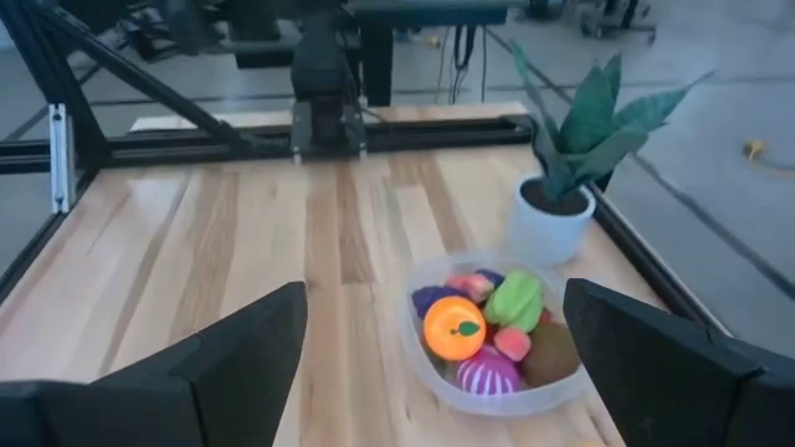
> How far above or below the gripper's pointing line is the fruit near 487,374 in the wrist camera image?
down 17.0 centimetres
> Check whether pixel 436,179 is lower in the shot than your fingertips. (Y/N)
N
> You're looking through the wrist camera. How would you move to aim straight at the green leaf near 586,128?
right 17.2 centimetres / up 0.8 centimetres
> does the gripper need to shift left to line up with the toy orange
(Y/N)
N
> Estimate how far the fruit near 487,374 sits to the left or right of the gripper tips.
right 6.0 centimetres
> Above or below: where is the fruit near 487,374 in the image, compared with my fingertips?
below
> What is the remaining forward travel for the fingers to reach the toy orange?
18.6 centimetres
